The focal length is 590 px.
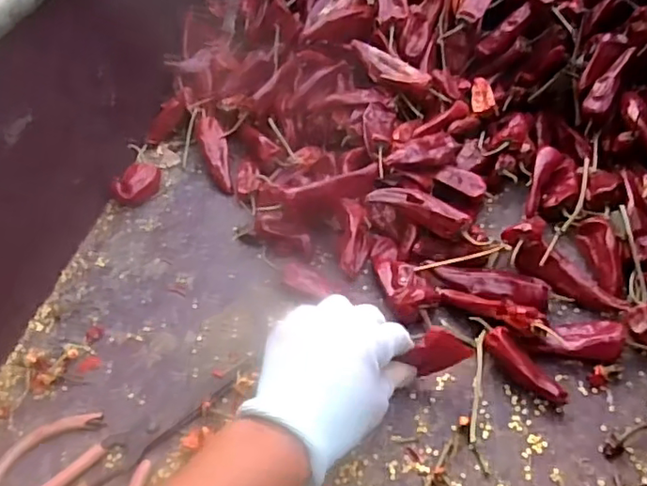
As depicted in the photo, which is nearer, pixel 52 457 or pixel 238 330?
pixel 52 457

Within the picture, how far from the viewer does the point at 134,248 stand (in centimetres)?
57.2

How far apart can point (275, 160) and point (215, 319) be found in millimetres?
182

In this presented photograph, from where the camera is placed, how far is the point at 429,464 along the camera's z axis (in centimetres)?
39.9

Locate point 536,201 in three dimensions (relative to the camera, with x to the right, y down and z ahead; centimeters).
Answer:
(19.3, -3.7, 53.7)

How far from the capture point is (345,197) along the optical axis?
52.6 cm

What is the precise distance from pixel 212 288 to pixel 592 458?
32.7cm

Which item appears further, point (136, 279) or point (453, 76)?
point (453, 76)

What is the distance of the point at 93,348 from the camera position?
1.618 ft

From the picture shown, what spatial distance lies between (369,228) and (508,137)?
0.162 meters

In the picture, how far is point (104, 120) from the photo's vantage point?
597mm

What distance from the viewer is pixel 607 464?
0.385 m

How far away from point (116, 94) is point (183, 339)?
0.921 feet

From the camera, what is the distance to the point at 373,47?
2.072 ft

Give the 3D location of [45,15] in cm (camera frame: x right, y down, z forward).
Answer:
(-23.3, -19.1, 50.4)

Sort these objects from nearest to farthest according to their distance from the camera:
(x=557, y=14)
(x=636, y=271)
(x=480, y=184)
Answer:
(x=636, y=271) < (x=480, y=184) < (x=557, y=14)

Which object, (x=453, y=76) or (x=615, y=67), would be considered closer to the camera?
(x=615, y=67)

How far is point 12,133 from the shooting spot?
18.89 inches

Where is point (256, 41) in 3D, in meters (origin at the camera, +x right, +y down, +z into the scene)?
(-0.080, -0.240, 0.714)

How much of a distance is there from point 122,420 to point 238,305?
0.129 meters

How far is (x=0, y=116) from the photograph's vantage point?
46.4 centimetres

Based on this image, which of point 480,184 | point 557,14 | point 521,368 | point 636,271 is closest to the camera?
point 521,368

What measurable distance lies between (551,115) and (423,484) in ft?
1.354
